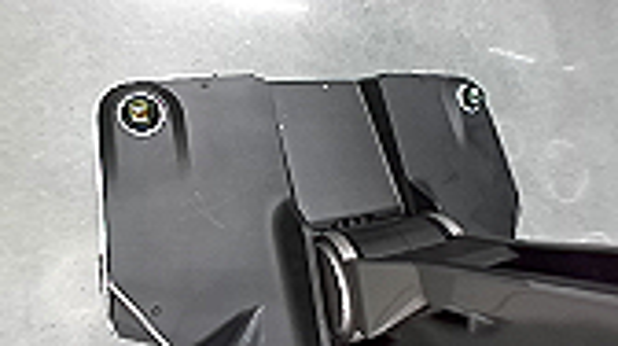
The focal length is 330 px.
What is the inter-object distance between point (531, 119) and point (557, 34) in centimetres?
35.9

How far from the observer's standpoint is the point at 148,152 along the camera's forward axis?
0.411m

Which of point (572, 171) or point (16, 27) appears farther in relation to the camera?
point (572, 171)

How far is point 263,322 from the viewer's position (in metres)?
0.392

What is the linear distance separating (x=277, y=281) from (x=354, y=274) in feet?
0.358

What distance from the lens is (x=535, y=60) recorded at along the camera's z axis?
112.9 cm

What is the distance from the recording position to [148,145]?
1.355 feet

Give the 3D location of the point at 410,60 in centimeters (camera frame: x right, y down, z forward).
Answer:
(29.1, -32.3, 96.0)

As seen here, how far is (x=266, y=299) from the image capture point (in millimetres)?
401

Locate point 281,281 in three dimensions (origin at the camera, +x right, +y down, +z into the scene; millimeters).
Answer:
(-34, 133, 410)

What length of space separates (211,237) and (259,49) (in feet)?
1.795

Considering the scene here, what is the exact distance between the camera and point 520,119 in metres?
1.079

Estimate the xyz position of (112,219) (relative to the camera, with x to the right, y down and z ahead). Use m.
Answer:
(-0.227, 0.053, 0.385)

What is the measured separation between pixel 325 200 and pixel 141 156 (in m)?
0.253

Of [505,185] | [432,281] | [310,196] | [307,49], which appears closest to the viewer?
[432,281]

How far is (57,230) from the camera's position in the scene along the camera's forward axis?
2.071ft

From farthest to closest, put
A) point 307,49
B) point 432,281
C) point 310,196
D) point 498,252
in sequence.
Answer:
point 307,49 > point 310,196 > point 498,252 > point 432,281

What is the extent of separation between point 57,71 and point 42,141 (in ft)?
0.481

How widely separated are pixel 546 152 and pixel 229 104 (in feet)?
3.572

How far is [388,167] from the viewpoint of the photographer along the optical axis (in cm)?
54.6

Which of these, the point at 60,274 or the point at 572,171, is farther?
the point at 572,171

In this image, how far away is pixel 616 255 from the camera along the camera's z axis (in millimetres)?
244

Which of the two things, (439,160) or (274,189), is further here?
(439,160)
